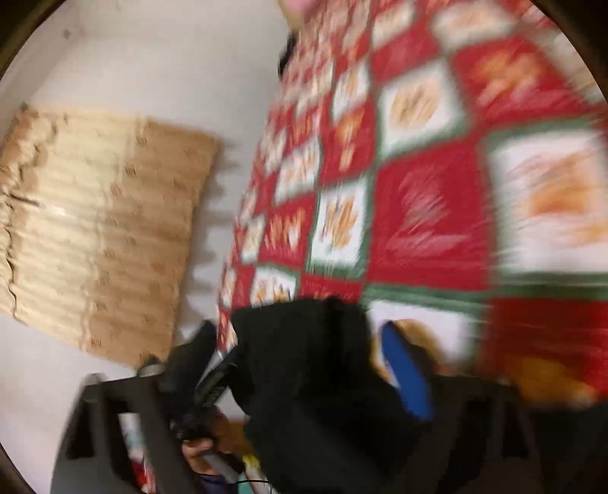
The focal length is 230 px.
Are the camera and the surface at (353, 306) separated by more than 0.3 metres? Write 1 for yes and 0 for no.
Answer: 0
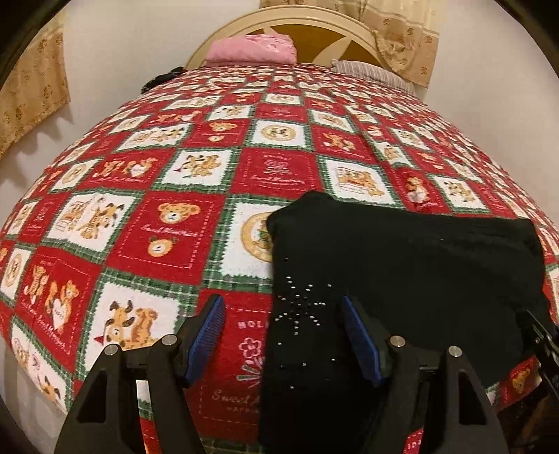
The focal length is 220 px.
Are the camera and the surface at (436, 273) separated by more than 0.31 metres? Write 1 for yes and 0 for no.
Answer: 0
